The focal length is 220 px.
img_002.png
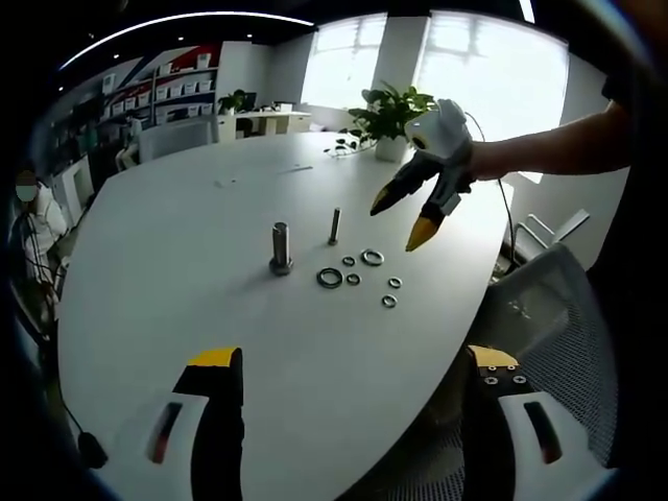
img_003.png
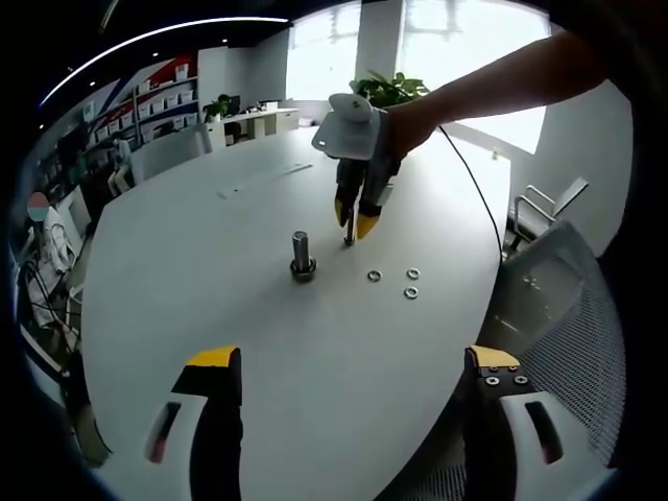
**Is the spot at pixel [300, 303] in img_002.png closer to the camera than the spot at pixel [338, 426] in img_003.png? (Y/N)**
N

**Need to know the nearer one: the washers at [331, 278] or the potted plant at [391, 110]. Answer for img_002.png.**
The washers

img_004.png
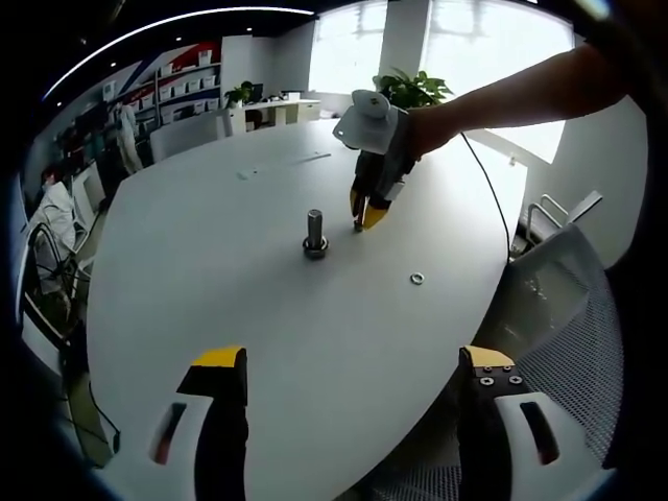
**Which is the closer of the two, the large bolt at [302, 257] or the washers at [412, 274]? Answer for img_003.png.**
The large bolt

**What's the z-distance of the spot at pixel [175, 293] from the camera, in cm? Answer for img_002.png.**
~21.7 centimeters

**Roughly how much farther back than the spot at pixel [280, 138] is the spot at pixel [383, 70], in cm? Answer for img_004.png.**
~126.5 centimeters

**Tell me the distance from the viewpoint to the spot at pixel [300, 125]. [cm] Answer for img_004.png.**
~101.1 centimeters

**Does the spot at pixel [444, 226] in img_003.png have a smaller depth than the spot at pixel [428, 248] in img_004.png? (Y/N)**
N

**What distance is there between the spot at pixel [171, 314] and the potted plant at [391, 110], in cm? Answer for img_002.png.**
~94.0 centimeters

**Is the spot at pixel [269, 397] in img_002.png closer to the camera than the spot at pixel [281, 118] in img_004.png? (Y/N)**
Y

